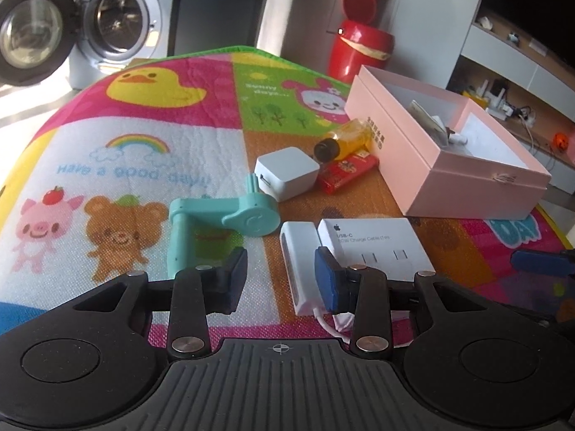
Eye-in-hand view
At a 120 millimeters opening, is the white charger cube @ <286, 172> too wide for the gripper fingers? No.
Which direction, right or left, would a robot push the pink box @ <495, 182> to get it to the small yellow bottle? Left.
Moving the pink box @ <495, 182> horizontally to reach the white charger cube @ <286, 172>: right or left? Left.
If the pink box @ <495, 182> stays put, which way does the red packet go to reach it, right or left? Right.
